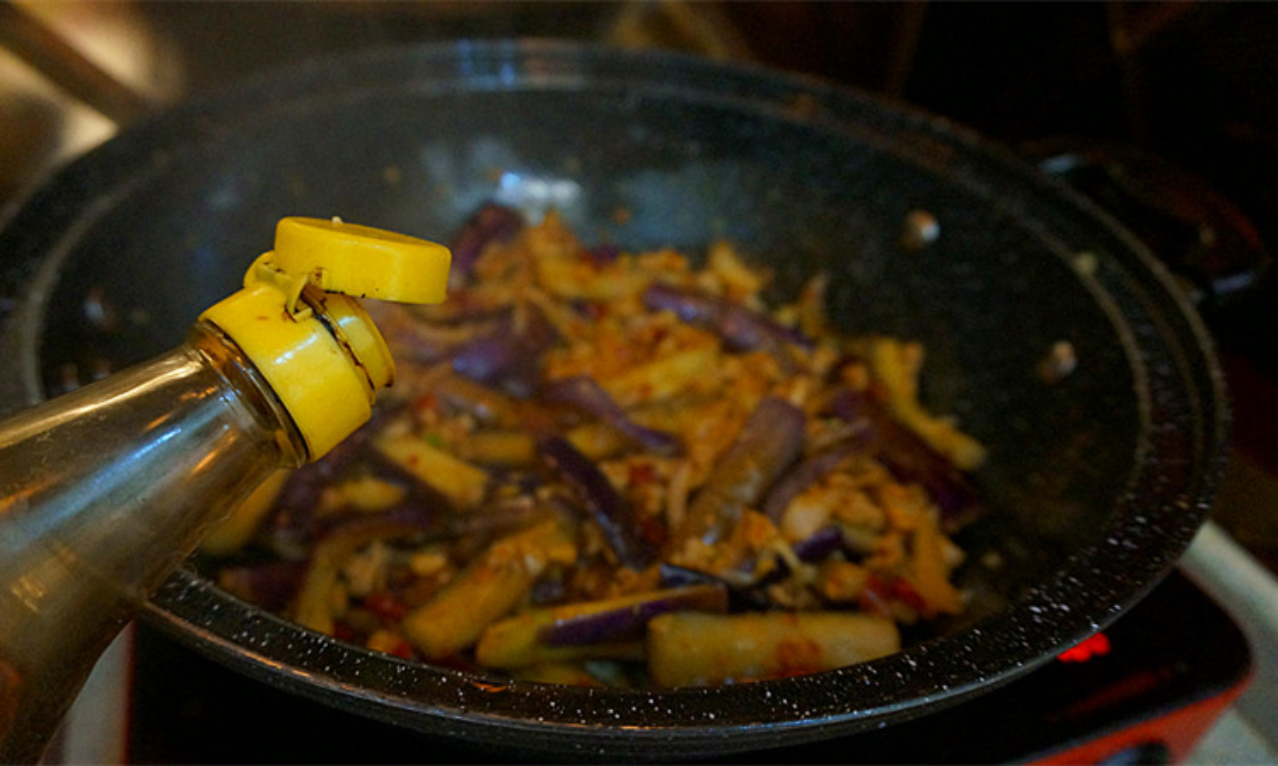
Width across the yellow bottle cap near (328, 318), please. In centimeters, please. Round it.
3
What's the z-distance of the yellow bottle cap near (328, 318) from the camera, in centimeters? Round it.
15
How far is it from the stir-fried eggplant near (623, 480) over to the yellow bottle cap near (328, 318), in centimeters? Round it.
16
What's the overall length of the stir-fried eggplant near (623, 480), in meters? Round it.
0.24
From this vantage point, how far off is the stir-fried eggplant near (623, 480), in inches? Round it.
12
